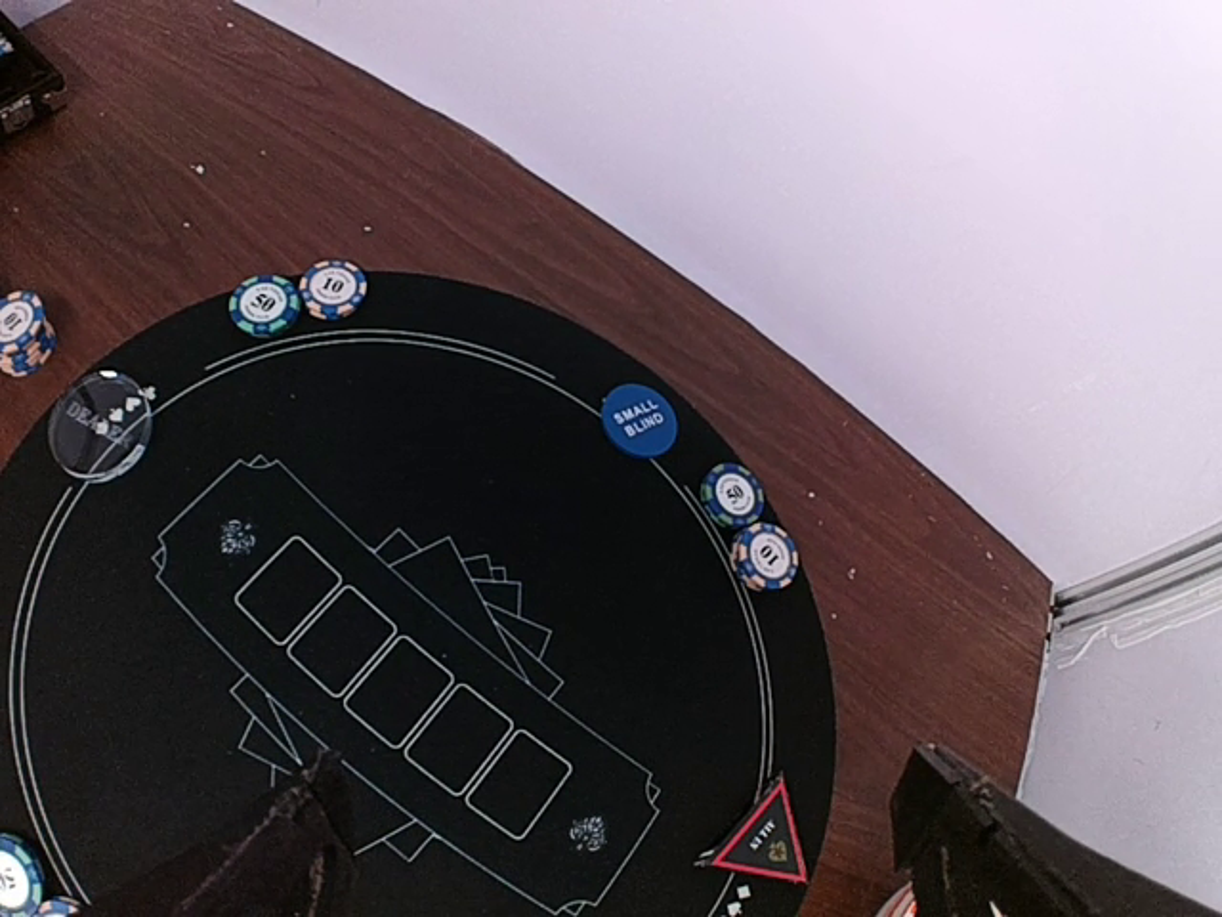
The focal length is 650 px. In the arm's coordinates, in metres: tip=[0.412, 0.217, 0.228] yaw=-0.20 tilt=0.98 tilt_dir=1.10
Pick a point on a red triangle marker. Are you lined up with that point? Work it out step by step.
Red triangle marker: pixel (760, 845)
Going straight down, the gripper lands at: (461, 788)
Gap right in the picture: about 0.153 m
Gap up in the picture: about -0.033 m
Picture right, in the arm's axes = (cos(yaw), sin(yaw)) = (cos(-0.20), sin(-0.20)) = (0.980, -0.199)
Picture up, in the arm's axes = (-sin(yaw), cos(yaw)) = (0.199, 0.980)
Move = gap right * picture right + gap up * picture up = 0.153 * (0.980, -0.199) + (-0.033) * (0.199, 0.980) = (0.143, -0.063) m
New position = tip + move = (0.412, 0.217) + (0.143, -0.063) = (0.555, 0.154) m
Length of the move = sqrt(0.143^2 + (-0.063)^2) = 0.156 m
Lined up (within 0.02 m)? 0.156 >= 0.02, so no
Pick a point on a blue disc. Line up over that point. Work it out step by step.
Blue disc: pixel (638, 419)
Going straight down, the gripper lands at: (461, 788)
Gap right in the picture: about 0.089 m
Gap up in the picture: about 0.211 m
Picture right, in the arm's axes = (cos(yaw), sin(yaw)) = (cos(-0.20), sin(-0.20)) = (0.980, -0.199)
Picture up, in the arm's axes = (-sin(yaw), cos(yaw)) = (0.199, 0.980)
Move = gap right * picture right + gap up * picture up = 0.089 * (0.980, -0.199) + 0.211 * (0.199, 0.980) = (0.129, 0.189) m
New position = tip + move = (0.412, 0.217) + (0.129, 0.189) = (0.541, 0.406) m
Length of the move = sqrt(0.129^2 + 0.189^2) = 0.229 m
Lined up already (within 0.02 m)? 0.229 >= 0.02, so no
